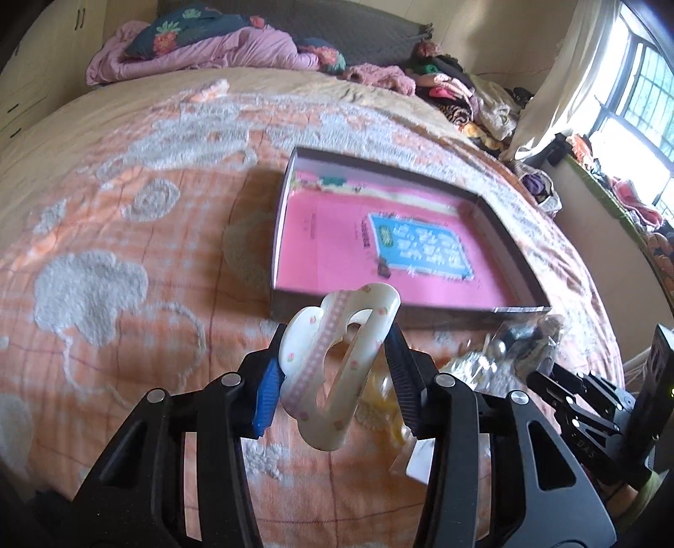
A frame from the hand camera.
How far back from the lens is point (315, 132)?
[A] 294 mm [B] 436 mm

B

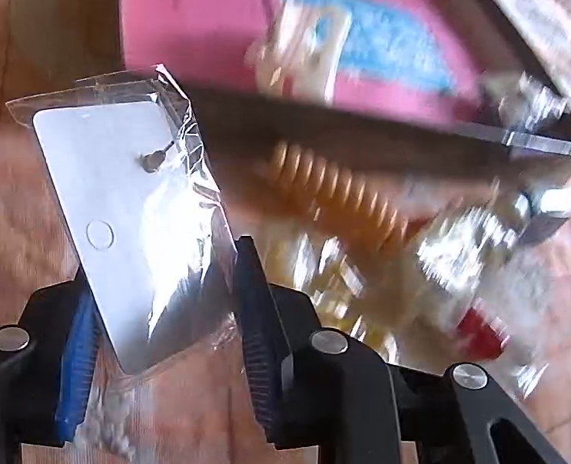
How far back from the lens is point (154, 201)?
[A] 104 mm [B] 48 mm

A

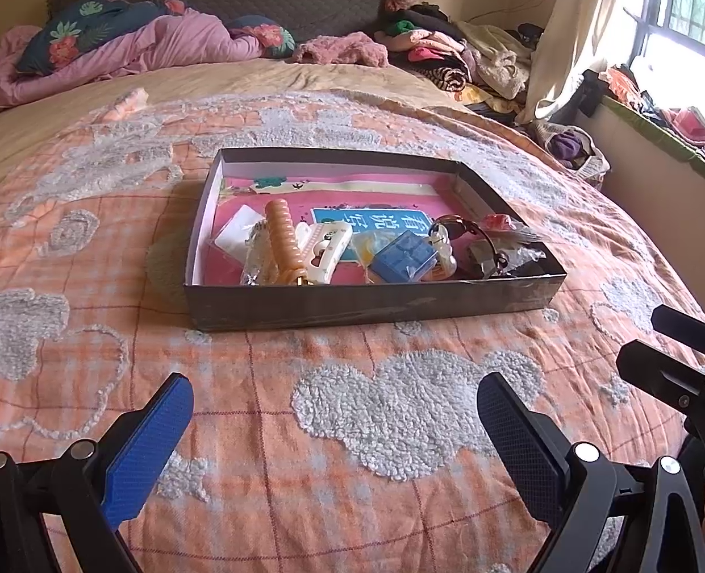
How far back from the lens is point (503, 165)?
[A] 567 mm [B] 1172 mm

A

